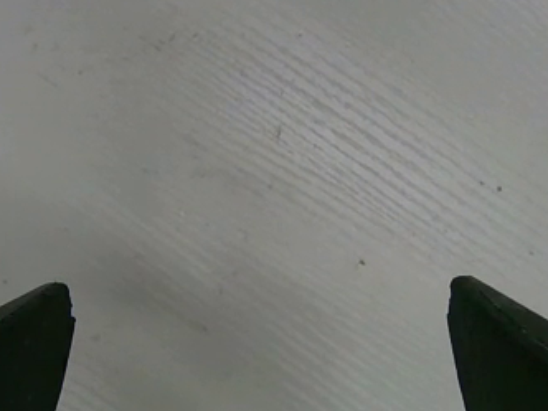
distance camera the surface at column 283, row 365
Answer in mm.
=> 238 millimetres
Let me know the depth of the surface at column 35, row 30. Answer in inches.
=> 8.9 inches
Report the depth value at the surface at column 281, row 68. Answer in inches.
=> 9.4 inches
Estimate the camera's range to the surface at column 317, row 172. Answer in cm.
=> 24.0 centimetres
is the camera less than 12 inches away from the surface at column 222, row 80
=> yes
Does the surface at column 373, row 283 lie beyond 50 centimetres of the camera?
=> no
